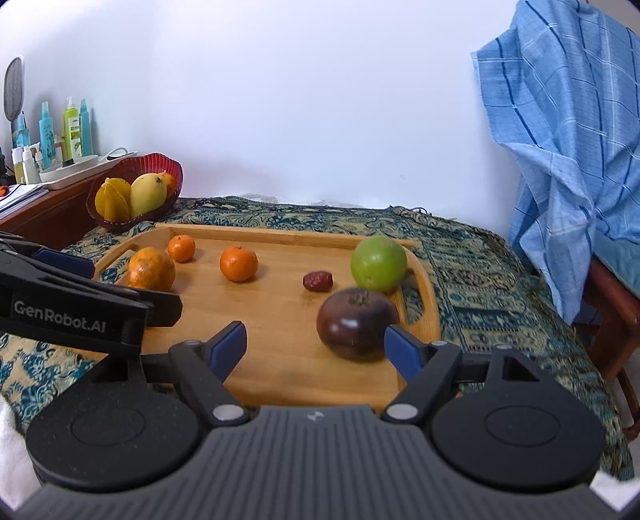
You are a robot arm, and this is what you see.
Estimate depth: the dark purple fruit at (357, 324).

21 cm

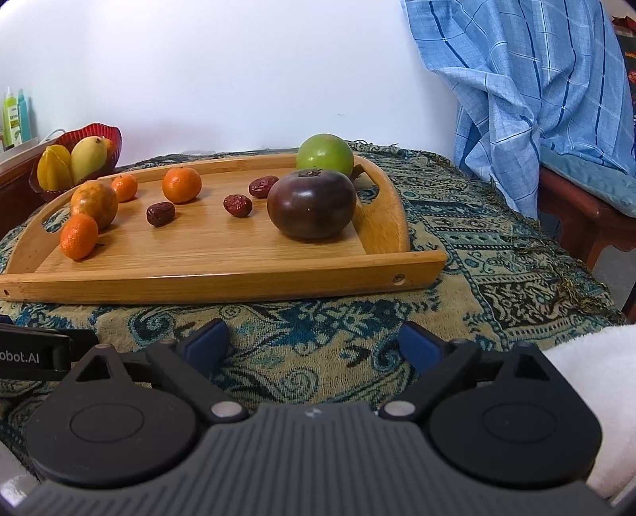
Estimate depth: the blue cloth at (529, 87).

45 cm

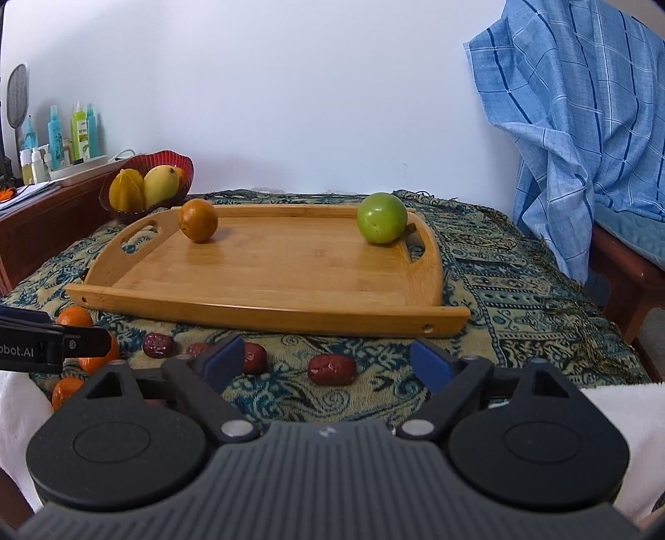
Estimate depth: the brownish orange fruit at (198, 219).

35 cm

